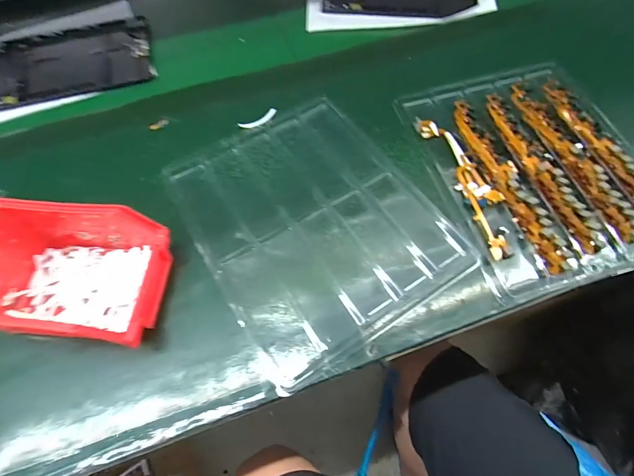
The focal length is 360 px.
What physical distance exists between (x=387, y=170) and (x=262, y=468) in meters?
0.44

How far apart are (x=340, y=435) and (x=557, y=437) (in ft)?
1.93

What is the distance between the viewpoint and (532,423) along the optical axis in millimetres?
436

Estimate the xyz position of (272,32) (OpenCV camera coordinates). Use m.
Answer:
(-0.069, -0.314, 0.545)

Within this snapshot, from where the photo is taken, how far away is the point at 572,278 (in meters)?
0.33

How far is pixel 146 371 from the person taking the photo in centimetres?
30.6

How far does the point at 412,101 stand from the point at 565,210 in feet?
0.69

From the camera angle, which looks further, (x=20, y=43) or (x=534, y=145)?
(x=20, y=43)

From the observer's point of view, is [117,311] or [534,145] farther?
[534,145]

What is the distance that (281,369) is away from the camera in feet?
0.97

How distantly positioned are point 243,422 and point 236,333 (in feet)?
2.32

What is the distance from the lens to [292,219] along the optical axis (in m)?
0.37

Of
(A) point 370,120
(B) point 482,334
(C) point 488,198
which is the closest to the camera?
(C) point 488,198

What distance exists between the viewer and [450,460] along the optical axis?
449 millimetres

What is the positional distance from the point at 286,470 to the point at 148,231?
0.39 m

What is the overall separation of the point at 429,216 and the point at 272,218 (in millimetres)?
161

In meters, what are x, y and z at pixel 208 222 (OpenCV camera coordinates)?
(-0.111, -0.016, 0.364)

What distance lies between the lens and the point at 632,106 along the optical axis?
0.84 meters

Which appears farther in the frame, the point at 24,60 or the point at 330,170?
the point at 24,60

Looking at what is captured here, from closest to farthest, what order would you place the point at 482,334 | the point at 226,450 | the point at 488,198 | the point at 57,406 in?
the point at 57,406 < the point at 488,198 < the point at 226,450 < the point at 482,334

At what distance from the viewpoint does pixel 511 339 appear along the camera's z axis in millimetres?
940

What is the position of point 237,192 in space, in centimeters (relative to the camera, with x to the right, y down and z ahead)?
(-8.7, -5.0, 38.7)

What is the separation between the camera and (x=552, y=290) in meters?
0.33
